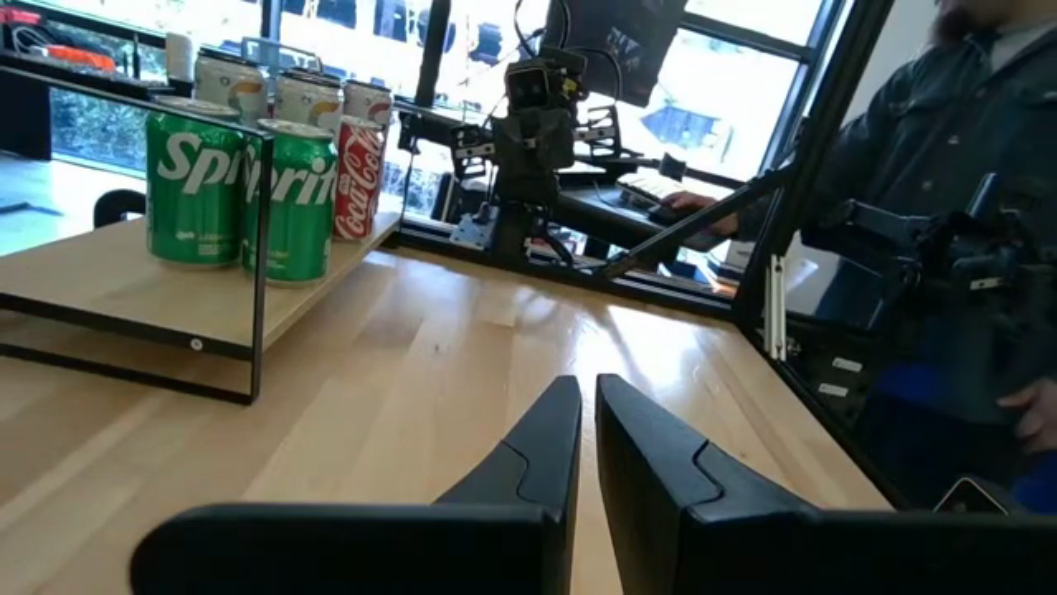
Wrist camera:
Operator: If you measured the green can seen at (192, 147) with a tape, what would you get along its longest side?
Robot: 0.109 metres
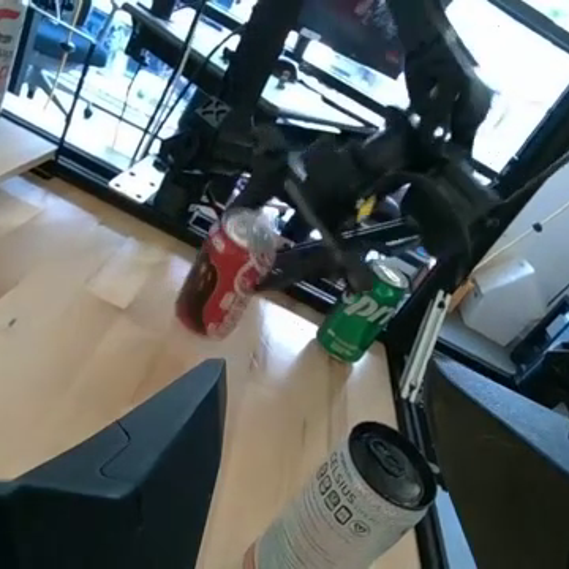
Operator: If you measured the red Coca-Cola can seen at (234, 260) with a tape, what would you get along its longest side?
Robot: 0.134 metres
